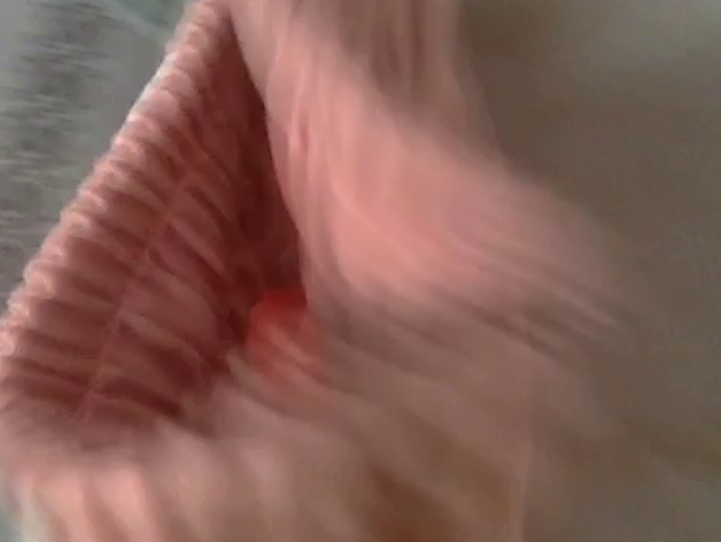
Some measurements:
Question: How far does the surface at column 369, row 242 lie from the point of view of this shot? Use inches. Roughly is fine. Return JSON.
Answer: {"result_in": 5}

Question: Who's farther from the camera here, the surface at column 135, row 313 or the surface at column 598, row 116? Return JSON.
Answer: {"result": "surface at column 598, row 116"}

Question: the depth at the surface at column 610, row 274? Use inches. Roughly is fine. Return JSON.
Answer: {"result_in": 10}

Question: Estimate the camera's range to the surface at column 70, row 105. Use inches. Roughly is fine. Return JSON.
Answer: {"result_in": 27}

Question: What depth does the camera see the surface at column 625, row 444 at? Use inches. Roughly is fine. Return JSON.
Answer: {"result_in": 9}

